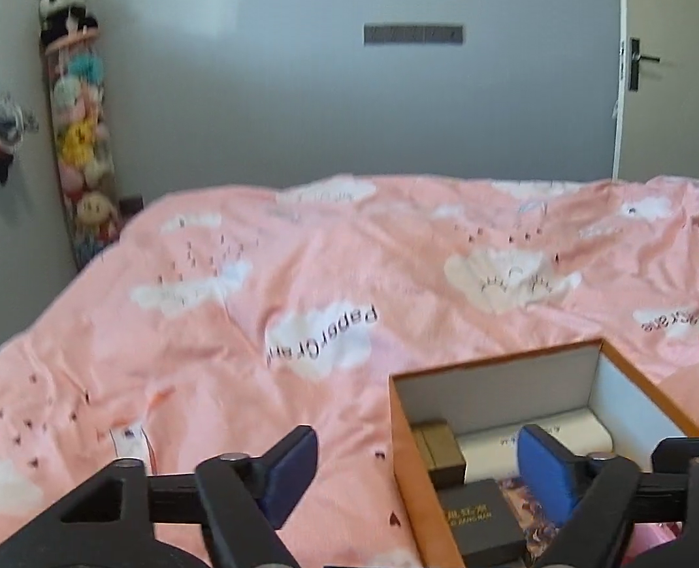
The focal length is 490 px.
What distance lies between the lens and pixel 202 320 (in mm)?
690

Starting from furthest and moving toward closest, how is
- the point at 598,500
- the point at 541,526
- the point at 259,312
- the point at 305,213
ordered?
the point at 305,213, the point at 259,312, the point at 541,526, the point at 598,500

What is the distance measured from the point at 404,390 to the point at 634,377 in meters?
0.21

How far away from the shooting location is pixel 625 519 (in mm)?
67

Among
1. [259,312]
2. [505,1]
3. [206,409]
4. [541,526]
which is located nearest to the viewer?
[541,526]

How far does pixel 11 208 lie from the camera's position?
1583mm

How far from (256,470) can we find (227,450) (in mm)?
394

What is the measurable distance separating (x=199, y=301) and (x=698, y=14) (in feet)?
8.15

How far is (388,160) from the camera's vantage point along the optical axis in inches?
82.64

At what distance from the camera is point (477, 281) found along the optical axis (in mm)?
762

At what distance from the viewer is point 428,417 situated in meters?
0.43

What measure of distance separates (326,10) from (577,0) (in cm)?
112.8

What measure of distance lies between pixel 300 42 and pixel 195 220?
1180 millimetres

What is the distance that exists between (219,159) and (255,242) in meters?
1.30

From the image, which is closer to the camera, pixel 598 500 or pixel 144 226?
pixel 598 500

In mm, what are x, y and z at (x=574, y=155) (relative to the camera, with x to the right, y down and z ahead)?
(1031, -623, 2053)

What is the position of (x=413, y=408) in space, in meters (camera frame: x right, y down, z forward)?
(0.056, 0.111, 0.423)

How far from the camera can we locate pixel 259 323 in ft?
2.24

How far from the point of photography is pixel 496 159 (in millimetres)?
2083

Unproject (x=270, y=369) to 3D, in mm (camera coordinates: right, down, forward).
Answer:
(-103, 107, 613)

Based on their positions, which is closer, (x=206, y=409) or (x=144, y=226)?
(x=206, y=409)

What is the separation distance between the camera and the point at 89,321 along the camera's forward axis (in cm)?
74.5

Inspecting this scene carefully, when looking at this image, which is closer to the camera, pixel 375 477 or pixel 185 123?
pixel 375 477
